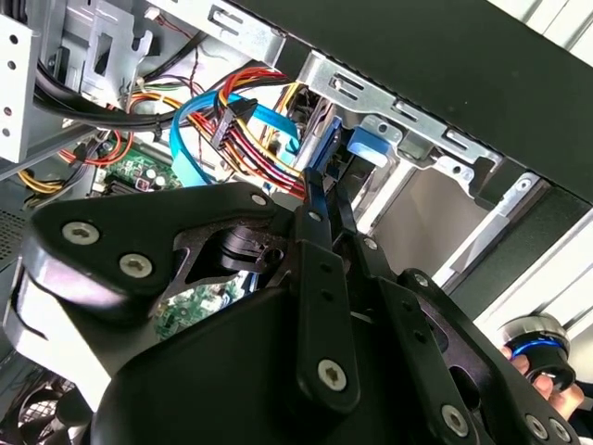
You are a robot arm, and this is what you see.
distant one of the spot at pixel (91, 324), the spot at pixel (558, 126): the spot at pixel (558, 126)
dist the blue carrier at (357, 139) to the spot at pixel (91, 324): 4 in
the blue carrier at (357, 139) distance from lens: 6 in
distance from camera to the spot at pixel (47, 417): 13 in
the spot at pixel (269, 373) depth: 3 in
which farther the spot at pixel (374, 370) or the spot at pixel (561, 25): the spot at pixel (561, 25)
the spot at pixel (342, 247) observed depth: 5 in
